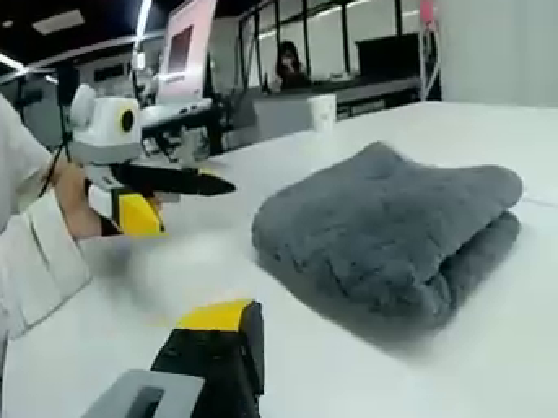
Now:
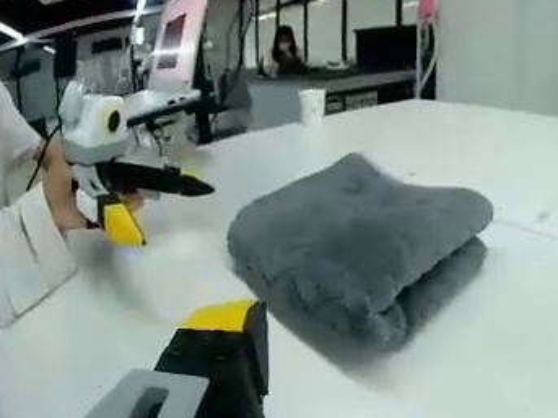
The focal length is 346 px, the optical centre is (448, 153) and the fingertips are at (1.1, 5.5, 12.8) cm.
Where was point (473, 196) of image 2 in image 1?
[502, 172]
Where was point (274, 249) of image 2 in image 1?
[303, 234]
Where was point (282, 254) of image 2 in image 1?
[314, 236]
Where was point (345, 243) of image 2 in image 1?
[380, 218]
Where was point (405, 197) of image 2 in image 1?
[433, 178]
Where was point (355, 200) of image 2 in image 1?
[383, 183]
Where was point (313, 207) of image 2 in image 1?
[339, 194]
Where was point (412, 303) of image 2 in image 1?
[453, 274]
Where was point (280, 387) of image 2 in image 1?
[296, 379]
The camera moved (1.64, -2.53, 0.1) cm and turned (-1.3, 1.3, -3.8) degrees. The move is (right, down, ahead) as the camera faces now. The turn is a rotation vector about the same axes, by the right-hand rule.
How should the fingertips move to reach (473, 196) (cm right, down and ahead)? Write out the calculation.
Same point in image 1: (502, 172)
Lens distortion: small
Corrected for the turn = (502, 172) rotated by (1.3, -1.3, 3.8) degrees = (493, 167)
Parallax in y = 167 - 196 = -29 px
Pixels from centre = 167 - 153 = 14 px
Depth = (focal length * move down - pixels from centre * move ahead) / parallax = (346 * (-2.53) - 14 * 0.1) / (-29) = (-875.38 - 1.4) / (-29) = -876.78 / (-29) = 30.2 cm
Right of the camera = (x - centre x) * depth / focal length = (473 - 448) * 30.2 / 346 = 2.2 cm
Down from the camera = (y - centre y) * depth / focal length = (196 - 153) * 30.2 / 346 = 3.8 cm
Offset = (right, down, depth) - fingertips = (2.2, 3.8, 30.2) - (1.1, 5.5, 12.8) = (1.1, -1.7, 17.4) cm
Would closing now pinch that exact spot? no
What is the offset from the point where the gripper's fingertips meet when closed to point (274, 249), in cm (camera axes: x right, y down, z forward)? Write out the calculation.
Same point in image 1: (303, 234)
Lens distortion: too large to triangulate
Estimated depth ≈ 21.8 cm
Right of the camera ≈ -12.5 cm
Down from the camera ≈ 6.9 cm
Offset = (right, down, depth) - fingertips = (-12.5, 6.9, 21.8) - (1.1, 5.5, 12.8) = (-13.6, 1.4, 9.0) cm
Would closing now pinch that exact spot? no
